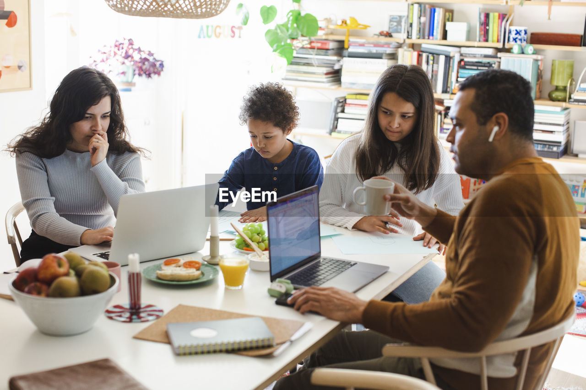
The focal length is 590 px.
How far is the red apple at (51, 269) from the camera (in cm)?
118.7
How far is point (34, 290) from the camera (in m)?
1.18
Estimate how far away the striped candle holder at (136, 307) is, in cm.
135.4
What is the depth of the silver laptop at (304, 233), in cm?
164.5
